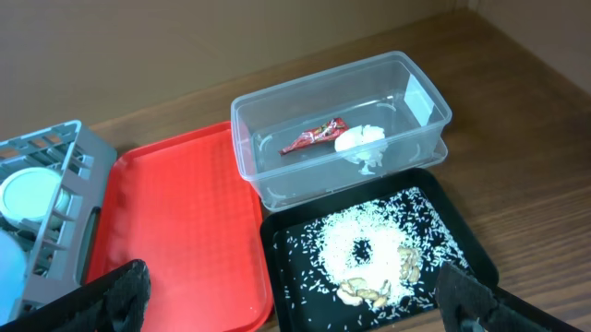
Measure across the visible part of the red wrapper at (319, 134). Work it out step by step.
Actual size ~ 13.2 cm
Edges: (279, 152), (345, 124)
Size in pixels = sqrt((345 - 279)**2 + (152 - 124)**2) = 72 px
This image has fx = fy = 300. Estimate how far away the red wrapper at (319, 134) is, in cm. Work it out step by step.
Depth = focal length * actual size / size in pixels = 300 * 13.2 / 72 = 55.0 cm
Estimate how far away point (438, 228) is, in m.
0.429
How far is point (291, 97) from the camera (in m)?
0.542
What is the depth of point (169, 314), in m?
0.431
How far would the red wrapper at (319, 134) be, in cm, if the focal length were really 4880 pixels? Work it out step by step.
Depth = focal length * actual size / size in pixels = 4880 * 13.2 / 72 = 894.7 cm
